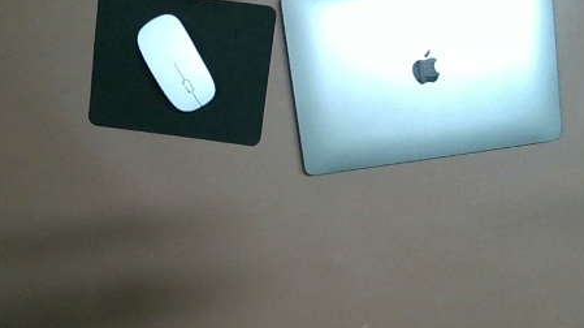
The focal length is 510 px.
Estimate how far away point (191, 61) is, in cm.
57.2
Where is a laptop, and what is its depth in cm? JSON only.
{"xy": [425, 65], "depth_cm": 57.8}
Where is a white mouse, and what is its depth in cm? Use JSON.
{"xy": [173, 60], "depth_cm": 57.0}
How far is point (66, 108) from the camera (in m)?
0.600
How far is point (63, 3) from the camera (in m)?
0.583
